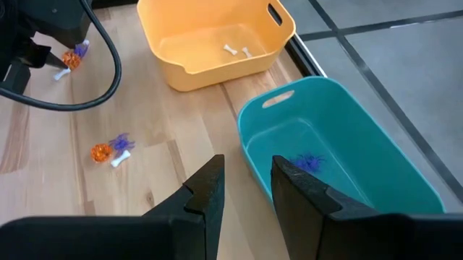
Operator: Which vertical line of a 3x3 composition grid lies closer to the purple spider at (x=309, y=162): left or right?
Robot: Right
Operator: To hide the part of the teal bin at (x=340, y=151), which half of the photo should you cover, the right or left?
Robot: Right
